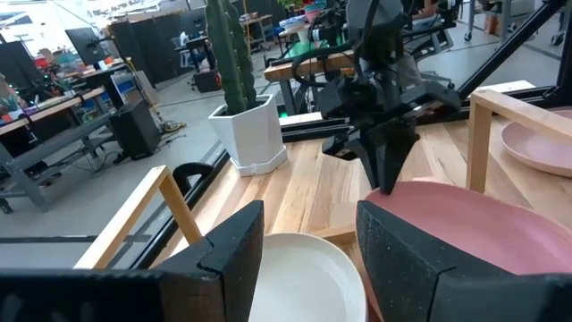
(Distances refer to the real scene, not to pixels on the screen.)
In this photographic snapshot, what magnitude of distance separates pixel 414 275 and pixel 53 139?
3.81 meters

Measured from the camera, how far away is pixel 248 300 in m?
0.08

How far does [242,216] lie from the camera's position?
88mm

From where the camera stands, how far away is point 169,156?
3.27 meters

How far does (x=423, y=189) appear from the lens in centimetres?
35.1

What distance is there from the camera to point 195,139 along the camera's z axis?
358.4cm

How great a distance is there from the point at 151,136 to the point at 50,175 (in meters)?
1.11

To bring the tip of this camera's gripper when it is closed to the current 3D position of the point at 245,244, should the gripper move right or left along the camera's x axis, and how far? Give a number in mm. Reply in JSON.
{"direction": "left", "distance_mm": 21}

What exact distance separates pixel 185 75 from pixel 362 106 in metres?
5.81

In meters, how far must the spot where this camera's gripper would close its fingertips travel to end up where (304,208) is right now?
0.39

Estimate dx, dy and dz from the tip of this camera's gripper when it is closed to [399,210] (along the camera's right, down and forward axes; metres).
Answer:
(0.122, 0.037, 0.235)

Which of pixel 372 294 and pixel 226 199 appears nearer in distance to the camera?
pixel 372 294

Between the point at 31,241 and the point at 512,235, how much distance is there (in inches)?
122.86

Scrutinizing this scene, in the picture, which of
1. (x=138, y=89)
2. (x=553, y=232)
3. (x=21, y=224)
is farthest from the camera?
(x=138, y=89)

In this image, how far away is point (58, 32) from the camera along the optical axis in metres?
3.80

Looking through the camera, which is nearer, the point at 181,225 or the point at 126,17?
the point at 181,225

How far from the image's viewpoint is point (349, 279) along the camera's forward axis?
0.33 m

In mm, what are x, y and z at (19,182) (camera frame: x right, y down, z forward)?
(-2568, 179, 2736)

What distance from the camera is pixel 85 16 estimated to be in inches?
162.02

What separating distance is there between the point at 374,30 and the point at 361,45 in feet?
0.07

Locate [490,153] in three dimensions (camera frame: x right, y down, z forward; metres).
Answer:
(0.351, -0.017, 0.497)

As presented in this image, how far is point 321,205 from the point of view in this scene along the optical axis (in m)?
0.49

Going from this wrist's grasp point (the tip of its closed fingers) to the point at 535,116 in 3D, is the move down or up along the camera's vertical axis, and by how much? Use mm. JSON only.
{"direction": "up", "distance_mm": 58}

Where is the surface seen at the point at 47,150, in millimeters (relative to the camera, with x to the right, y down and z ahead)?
(-2401, -126, 2862)

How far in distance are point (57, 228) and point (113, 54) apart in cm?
267.9

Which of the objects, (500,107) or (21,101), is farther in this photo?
(21,101)

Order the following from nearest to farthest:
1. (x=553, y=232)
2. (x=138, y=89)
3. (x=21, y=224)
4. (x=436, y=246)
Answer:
(x=436, y=246)
(x=553, y=232)
(x=21, y=224)
(x=138, y=89)
